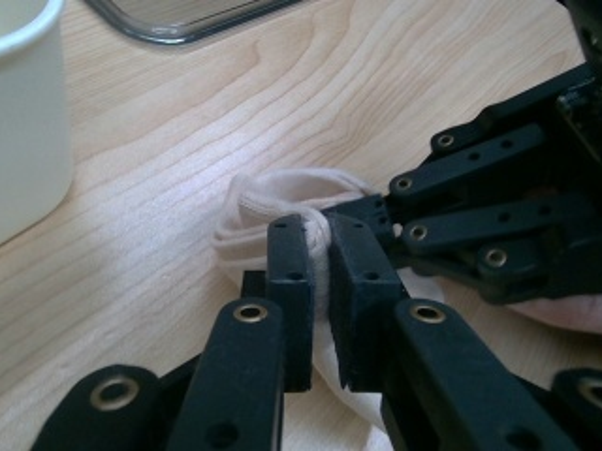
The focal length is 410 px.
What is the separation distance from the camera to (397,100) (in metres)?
0.245

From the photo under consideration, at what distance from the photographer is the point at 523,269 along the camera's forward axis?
110 mm

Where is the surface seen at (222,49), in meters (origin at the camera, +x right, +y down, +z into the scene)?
(-0.042, -0.094, 0.215)

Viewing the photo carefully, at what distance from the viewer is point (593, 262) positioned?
4.27 inches

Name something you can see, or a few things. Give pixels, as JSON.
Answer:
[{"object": "sock", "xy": [290, 202]}]

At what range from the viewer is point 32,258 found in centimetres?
13.2

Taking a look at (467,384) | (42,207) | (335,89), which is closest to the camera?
(467,384)

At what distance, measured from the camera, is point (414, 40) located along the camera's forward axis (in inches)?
11.25

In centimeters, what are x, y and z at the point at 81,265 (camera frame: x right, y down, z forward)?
(-7.6, 1.4, 13.7)

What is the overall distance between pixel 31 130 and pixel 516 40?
364mm

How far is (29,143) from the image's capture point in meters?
0.105

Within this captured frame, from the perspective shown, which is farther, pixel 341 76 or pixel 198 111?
pixel 341 76

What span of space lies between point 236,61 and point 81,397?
7.67 inches

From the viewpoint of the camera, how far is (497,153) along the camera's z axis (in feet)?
0.453

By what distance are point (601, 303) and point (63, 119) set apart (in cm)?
16.7

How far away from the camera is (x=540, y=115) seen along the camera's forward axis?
0.143 metres

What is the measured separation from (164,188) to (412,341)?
12.8 centimetres

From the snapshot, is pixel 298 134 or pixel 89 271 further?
pixel 298 134
